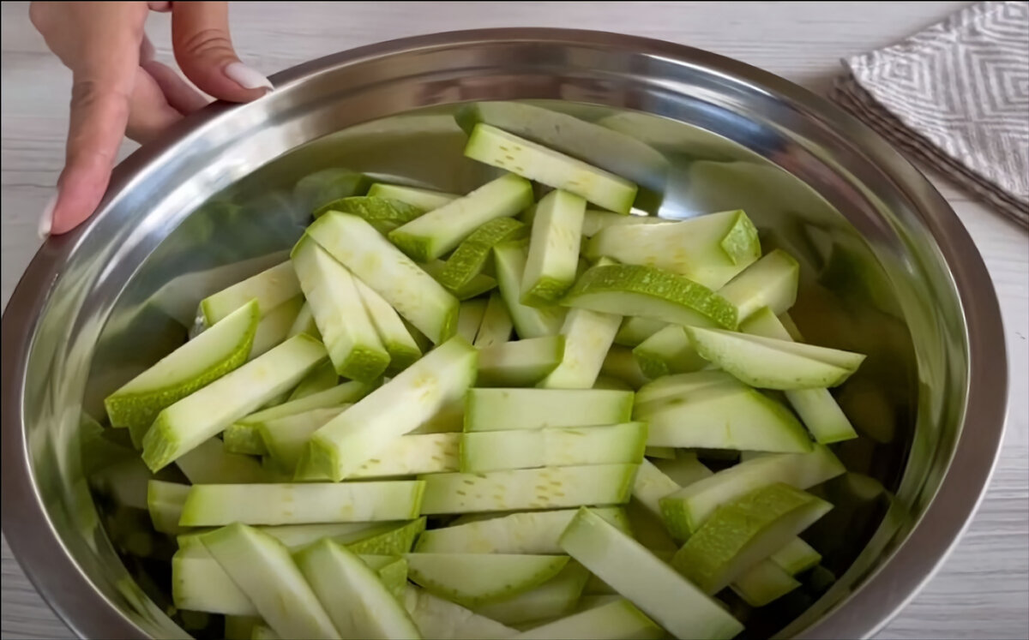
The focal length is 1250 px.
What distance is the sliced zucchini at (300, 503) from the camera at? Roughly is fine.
40 centimetres

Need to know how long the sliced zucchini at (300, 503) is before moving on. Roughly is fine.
7 centimetres

